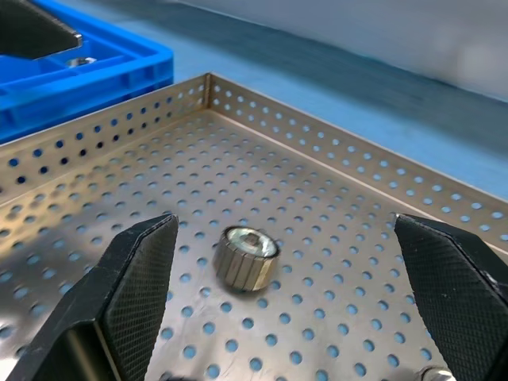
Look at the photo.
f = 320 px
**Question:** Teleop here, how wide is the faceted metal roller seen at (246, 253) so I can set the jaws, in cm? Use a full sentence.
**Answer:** Side to side, the width of the faceted metal roller seen at (246, 253) is about 3.4 cm.

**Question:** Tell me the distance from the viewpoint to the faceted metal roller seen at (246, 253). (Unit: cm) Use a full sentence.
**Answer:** The faceted metal roller seen at (246, 253) is at a depth of 16.7 cm.

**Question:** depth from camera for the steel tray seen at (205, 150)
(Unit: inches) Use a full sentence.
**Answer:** The depth of the steel tray seen at (205, 150) is 11.2 in.

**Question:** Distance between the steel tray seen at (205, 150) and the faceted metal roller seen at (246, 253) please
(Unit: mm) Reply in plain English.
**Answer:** Straight-line distance, the steel tray seen at (205, 150) to the faceted metal roller seen at (246, 253): 142 mm.

